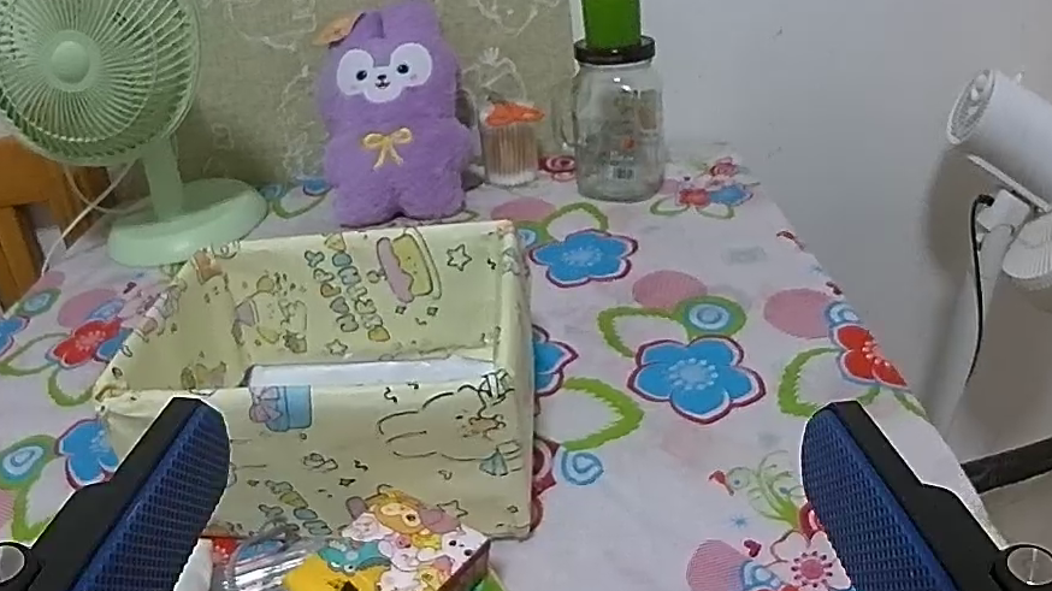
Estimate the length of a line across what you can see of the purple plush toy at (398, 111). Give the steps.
Actual size ~ 13.2 cm
Endpoints: (322, 119), (461, 105)
Size in pixels = sqrt((461 - 322)**2 + (119 - 105)**2) = 140 px
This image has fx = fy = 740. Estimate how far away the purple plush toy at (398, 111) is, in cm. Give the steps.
Distance from the camera = focal length * actual size / size in pixels = 740 * 13.2 / 140 = 69.8 cm
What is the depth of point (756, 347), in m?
0.445
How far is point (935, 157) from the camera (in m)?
0.812
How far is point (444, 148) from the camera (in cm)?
67.0
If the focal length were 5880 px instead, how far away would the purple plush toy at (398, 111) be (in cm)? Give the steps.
Distance from the camera = focal length * actual size / size in pixels = 5880 * 13.2 / 140 = 554.4 cm
